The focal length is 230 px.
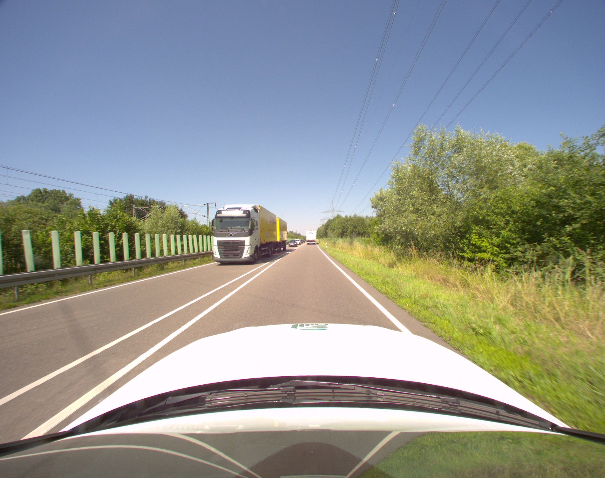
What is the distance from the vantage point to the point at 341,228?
155 feet

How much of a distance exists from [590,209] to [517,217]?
7.46 feet

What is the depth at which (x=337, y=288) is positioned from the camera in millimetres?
6860

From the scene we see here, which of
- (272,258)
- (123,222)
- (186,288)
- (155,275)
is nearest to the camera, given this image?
(186,288)

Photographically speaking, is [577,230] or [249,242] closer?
[577,230]

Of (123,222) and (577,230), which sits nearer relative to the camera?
(577,230)

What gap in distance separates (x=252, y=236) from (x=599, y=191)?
1408 centimetres

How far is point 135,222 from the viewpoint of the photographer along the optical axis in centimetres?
1423

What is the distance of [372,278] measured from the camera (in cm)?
817

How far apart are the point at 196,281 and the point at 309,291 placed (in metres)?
4.62

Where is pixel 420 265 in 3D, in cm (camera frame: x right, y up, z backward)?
(426, -100, -844)

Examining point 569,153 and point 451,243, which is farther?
point 451,243

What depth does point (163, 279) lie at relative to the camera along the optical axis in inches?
366

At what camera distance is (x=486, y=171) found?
8621mm

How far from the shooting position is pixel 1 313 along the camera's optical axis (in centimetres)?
501

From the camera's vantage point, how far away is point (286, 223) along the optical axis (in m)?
32.5

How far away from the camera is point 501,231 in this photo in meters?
7.53

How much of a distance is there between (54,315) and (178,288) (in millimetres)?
2944

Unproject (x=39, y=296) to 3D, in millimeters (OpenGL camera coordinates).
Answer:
(-7449, -1604, -6297)

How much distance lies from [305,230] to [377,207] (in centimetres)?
4399

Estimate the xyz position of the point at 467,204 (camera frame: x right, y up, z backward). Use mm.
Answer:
(6106, 1244, -8598)

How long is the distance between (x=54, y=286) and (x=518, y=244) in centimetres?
1628

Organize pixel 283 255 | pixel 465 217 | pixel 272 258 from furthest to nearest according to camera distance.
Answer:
pixel 283 255 > pixel 272 258 > pixel 465 217
